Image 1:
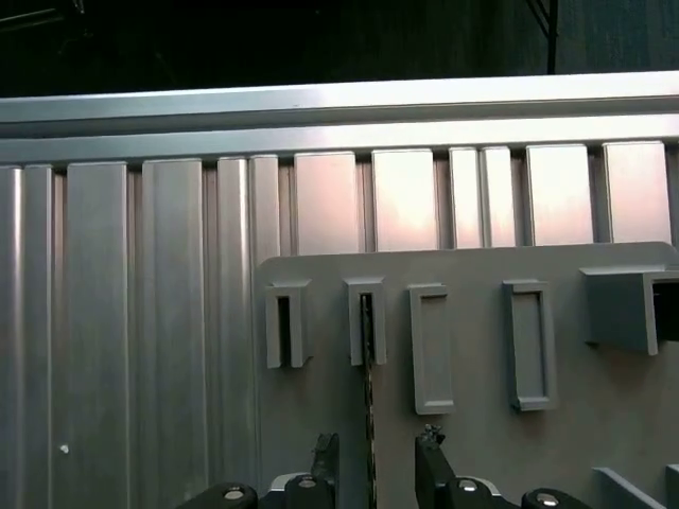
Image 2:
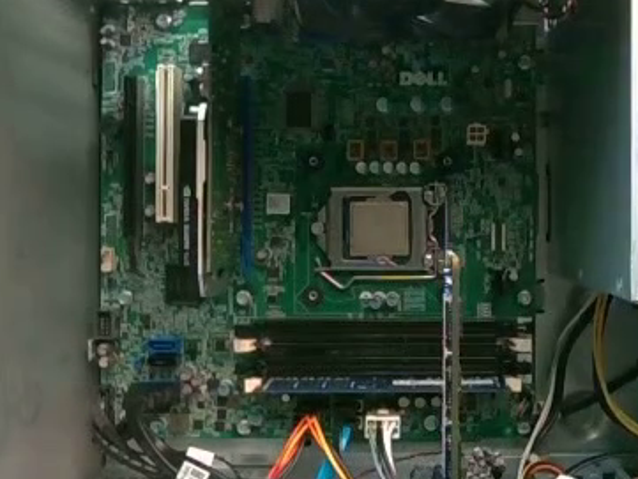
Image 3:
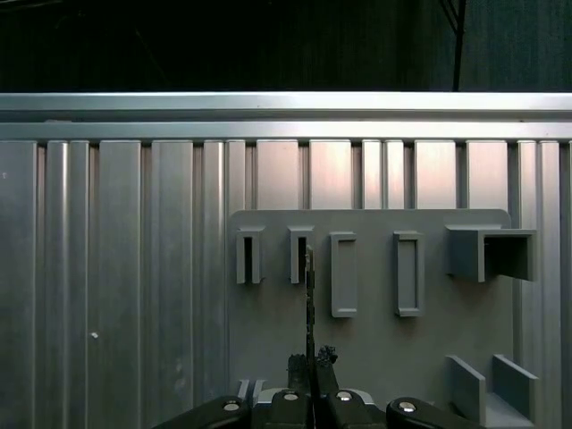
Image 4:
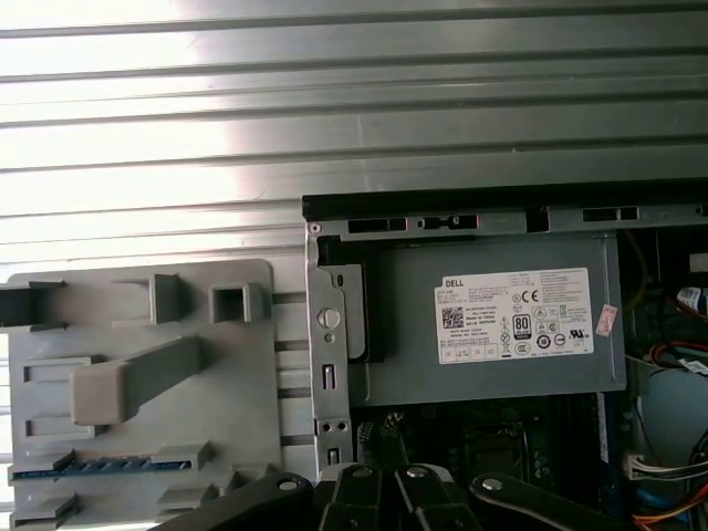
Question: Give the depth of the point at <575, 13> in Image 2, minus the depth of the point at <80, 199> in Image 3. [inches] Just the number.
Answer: 2.4

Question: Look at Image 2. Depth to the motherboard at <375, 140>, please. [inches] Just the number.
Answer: 15.3

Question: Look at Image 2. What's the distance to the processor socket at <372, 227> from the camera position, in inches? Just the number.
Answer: 15.2

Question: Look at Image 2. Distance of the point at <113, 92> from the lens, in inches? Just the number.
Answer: 16.0

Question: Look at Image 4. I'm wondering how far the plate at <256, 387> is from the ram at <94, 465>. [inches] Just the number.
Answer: 5.5

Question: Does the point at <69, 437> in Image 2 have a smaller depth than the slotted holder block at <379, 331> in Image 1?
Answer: no

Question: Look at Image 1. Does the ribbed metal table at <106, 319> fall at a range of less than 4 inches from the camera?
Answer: no

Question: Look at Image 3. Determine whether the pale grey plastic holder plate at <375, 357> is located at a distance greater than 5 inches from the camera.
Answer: yes

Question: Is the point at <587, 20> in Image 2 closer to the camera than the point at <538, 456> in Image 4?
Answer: yes

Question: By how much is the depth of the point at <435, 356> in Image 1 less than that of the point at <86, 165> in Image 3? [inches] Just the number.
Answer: 2.6

